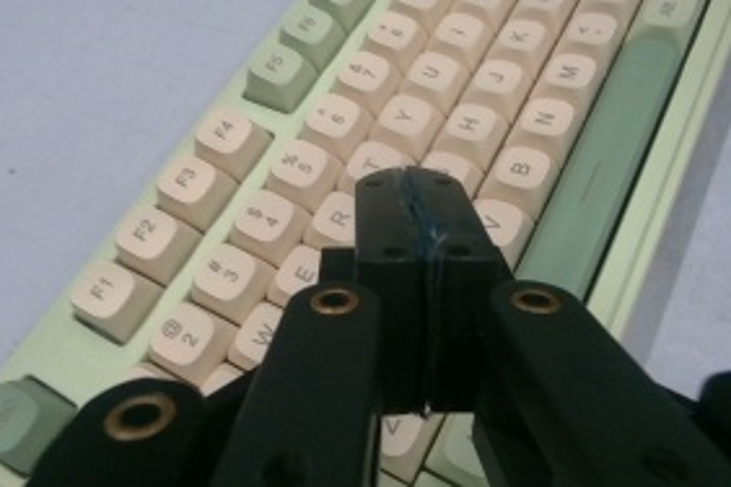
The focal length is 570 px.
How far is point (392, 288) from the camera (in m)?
0.09
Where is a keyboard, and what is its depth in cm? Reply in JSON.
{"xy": [509, 66], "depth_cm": 17.0}
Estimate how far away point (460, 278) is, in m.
0.09
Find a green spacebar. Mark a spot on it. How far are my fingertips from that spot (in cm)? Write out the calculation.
Where the fingertips would meet: at (398, 230), depth ~ 10.8 cm
Green spacebar: at (574, 231), depth ~ 14.2 cm
Forward = object depth - fingertip depth = 14.2 - 10.8 = 3.4 cm
Right of the fingertips ~ 4.6 cm
Down from the fingertips ~ -0.1 cm
Straight-line distance = sqrt(forward**2 + right**2 + down**2) = sqrt(3.4**2 + 4.6**2 + (-0.1)**2) = 5.7 cm
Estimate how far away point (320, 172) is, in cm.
15.9
